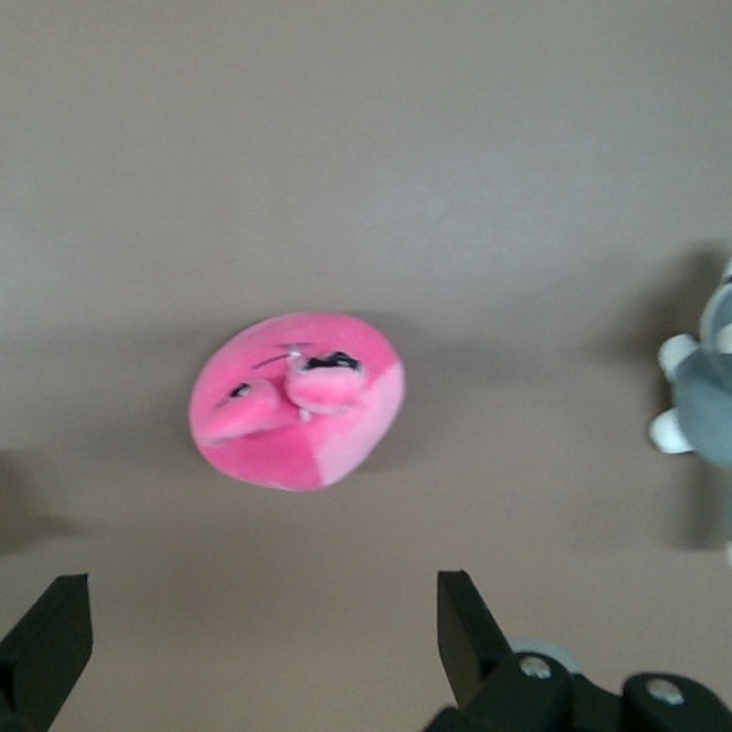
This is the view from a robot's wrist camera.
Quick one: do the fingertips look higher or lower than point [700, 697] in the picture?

Higher

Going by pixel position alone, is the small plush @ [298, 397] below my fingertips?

Nope

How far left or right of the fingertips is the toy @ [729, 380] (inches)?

Right 12.9 inches

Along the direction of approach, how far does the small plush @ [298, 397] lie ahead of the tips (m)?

Roughly 0.240 metres

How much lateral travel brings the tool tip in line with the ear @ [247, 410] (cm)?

Left 2.4 centimetres

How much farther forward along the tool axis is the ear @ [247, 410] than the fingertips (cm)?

Roughly 23.0 centimetres

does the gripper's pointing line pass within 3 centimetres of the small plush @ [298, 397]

Yep

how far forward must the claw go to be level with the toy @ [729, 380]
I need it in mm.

Roughly 268 millimetres

